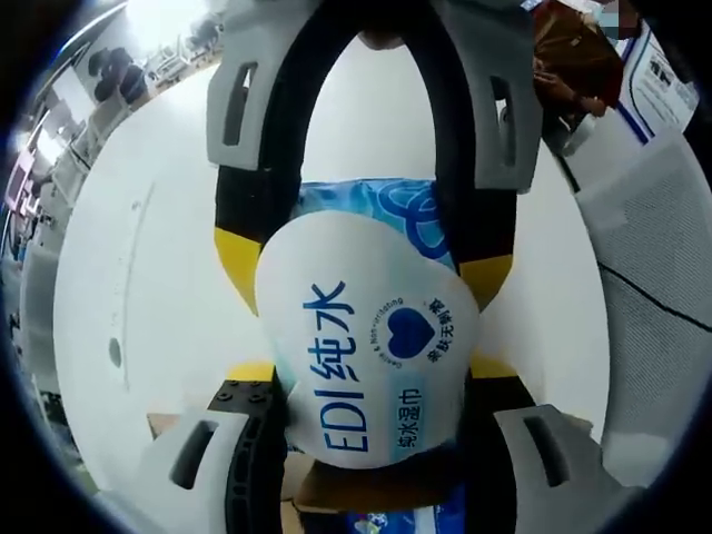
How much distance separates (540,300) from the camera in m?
0.163

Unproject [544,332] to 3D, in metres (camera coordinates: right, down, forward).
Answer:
(0.156, 0.064, 0.154)

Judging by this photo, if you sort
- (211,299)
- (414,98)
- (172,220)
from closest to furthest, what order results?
(211,299) < (172,220) < (414,98)

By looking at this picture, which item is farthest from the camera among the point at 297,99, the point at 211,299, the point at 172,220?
the point at 172,220

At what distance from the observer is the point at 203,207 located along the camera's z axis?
0.665 ft

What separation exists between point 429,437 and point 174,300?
0.237 m

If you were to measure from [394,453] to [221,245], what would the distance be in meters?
0.100

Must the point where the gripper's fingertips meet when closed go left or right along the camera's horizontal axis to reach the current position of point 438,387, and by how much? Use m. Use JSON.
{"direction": "right", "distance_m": 0.028}

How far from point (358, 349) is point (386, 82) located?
332 mm

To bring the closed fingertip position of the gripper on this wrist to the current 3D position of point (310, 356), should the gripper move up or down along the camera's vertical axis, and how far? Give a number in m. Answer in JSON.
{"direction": "up", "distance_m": 0.018}

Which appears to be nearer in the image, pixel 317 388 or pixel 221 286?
pixel 317 388

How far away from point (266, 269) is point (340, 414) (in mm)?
56

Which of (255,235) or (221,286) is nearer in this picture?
(255,235)

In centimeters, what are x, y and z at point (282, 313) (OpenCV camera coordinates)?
(-2.8, 1.9, 7.6)

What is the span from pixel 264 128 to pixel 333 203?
35mm

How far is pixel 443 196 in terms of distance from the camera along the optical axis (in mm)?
68

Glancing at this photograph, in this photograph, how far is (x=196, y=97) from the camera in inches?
11.80

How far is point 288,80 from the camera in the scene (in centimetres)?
5.3

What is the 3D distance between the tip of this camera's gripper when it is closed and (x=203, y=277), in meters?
0.159

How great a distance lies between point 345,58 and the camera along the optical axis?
0.294 m

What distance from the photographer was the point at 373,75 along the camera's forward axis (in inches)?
10.57

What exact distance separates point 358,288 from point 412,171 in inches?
6.58

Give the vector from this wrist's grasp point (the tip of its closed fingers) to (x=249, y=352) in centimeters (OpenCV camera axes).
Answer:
(-8.8, 2.3, 3.4)

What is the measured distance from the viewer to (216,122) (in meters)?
0.056

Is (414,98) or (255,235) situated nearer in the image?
(255,235)

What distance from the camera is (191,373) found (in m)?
0.150

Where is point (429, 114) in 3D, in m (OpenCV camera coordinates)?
(0.076, -0.171, 0.234)
